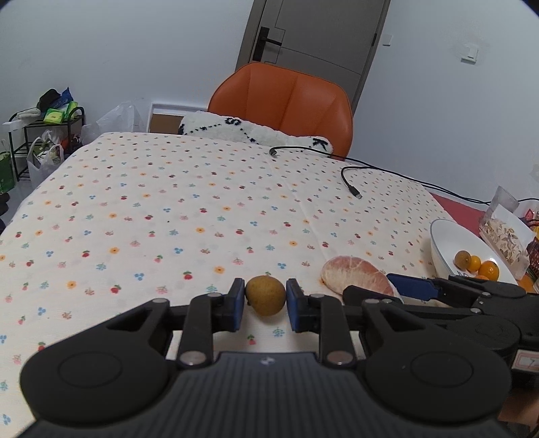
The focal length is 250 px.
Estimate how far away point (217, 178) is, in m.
0.312
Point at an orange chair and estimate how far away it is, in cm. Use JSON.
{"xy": [286, 98], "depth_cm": 78.1}
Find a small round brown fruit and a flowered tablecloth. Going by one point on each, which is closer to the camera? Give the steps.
Small round brown fruit: at (265, 294), depth ≈ 14.6 cm
Flowered tablecloth: at (168, 219), depth ≈ 22.6 cm
Comparison: 14.6 < 22.6
Closer: small round brown fruit
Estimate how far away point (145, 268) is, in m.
0.175
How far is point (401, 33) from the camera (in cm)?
105.4
